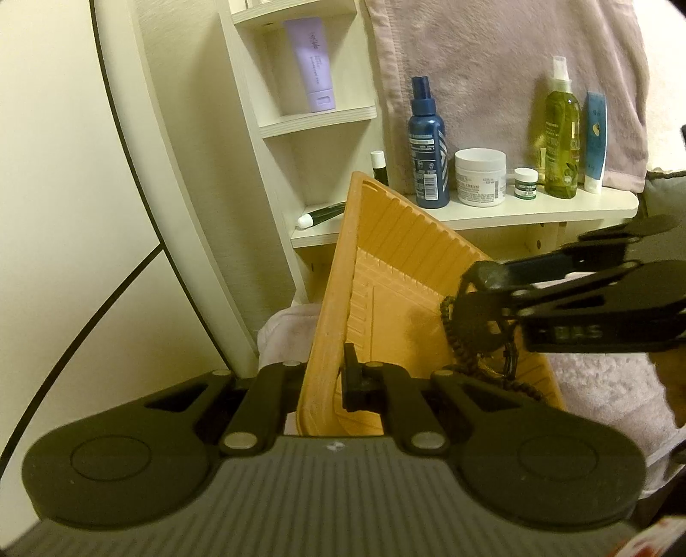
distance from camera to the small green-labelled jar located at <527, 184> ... 0.324 meters
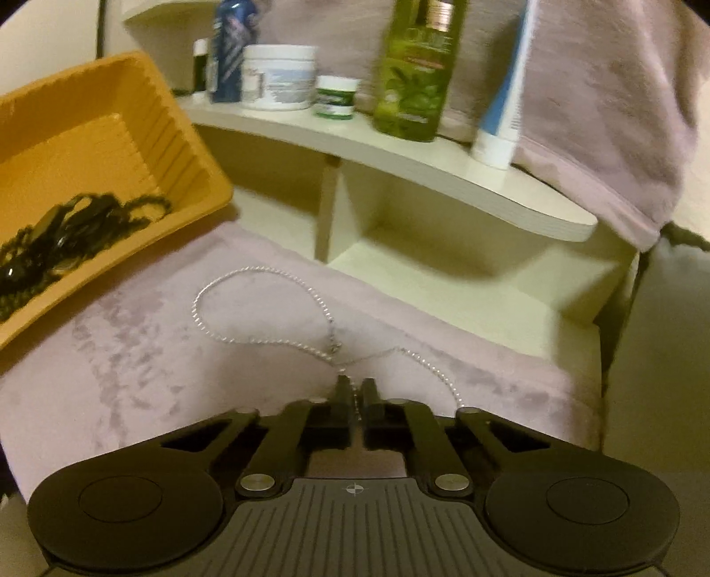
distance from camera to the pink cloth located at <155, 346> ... 0.165 meters
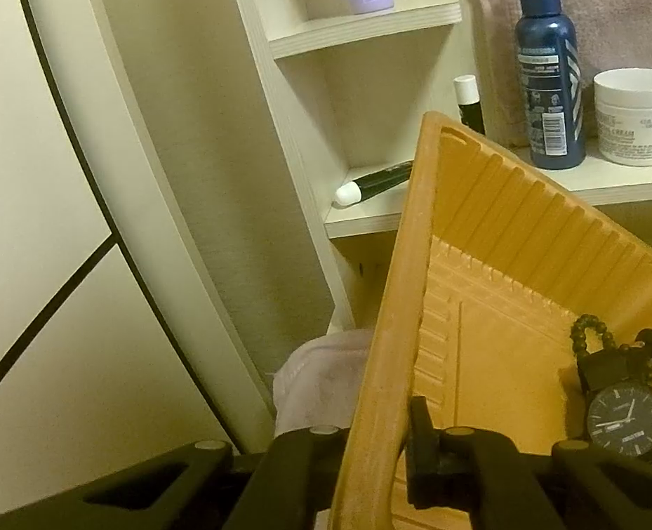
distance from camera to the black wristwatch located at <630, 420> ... 0.205 meters
